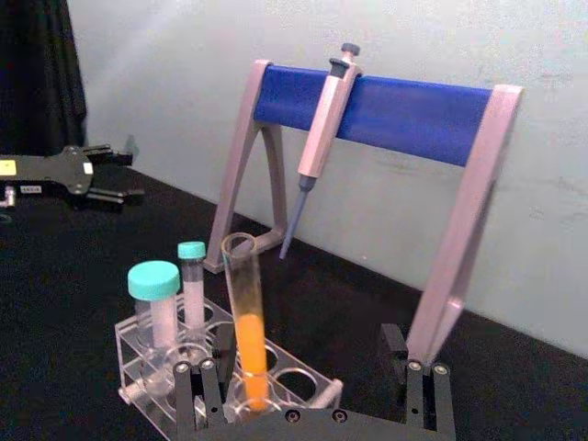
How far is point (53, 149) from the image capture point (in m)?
0.91

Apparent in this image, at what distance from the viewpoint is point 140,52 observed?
2.416ft

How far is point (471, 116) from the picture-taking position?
1.011 ft

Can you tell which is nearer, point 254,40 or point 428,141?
point 428,141

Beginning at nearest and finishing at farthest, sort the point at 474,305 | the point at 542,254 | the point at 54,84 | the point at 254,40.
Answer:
the point at 542,254
the point at 474,305
the point at 254,40
the point at 54,84

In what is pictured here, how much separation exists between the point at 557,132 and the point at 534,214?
0.293 ft

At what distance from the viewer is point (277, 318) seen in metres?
0.41

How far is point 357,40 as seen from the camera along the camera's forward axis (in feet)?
1.53

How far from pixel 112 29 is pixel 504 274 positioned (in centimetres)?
86.6

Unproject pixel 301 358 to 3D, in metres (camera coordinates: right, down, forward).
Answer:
(0.010, 0.138, 0.360)

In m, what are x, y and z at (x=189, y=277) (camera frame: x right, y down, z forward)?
(-0.083, 0.046, 0.293)

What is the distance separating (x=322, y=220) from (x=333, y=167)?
8.8 centimetres

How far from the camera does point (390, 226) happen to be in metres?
0.51

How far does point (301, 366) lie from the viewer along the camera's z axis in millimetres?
256

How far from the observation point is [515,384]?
353mm

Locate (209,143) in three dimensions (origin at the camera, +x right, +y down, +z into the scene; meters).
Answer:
(-0.157, -0.147, 0.687)

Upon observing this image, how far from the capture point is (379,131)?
35.7cm

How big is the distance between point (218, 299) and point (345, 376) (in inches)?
6.98

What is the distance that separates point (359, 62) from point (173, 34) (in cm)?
39.0

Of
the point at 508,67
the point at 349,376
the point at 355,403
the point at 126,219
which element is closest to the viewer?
the point at 355,403

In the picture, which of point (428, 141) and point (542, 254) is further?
point (542, 254)

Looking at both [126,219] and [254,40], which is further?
[126,219]

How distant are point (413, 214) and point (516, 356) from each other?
0.20 metres
